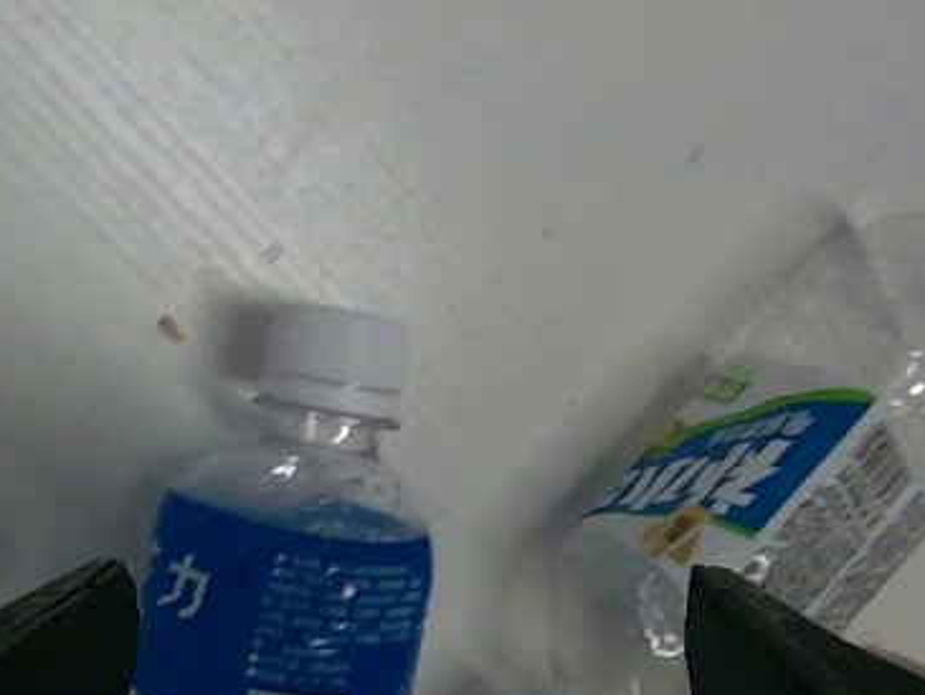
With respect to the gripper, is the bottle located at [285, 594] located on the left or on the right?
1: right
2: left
2: left
